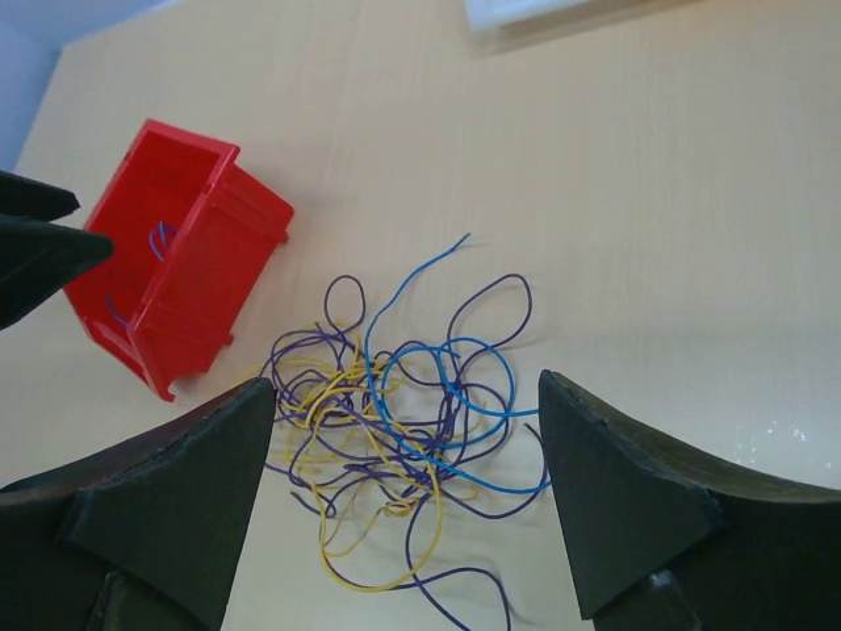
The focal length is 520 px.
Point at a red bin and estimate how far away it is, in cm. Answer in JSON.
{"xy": [184, 283], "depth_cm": 35.1}
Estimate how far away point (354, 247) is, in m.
0.37
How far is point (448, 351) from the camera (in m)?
0.31
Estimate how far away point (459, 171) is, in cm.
35.4
